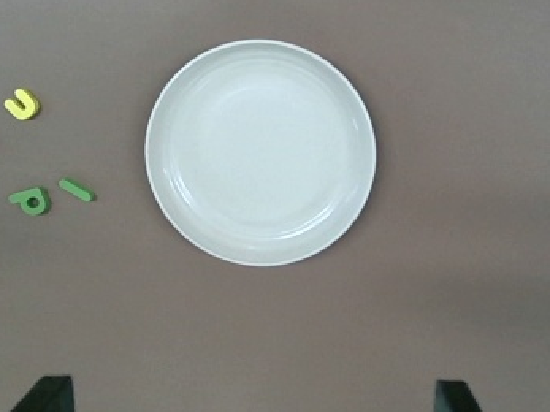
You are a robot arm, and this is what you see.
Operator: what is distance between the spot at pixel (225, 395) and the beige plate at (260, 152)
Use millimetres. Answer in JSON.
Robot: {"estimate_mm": 247}
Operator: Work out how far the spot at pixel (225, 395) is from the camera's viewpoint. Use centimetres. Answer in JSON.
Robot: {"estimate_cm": 61.9}
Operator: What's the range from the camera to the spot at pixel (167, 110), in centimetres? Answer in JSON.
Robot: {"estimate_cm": 52.9}
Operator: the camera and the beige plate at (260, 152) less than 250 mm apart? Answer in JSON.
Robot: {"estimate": false}
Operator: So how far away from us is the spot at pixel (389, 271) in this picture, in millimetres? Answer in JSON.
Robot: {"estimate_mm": 571}
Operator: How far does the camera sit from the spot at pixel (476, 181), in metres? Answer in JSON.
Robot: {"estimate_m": 0.542}
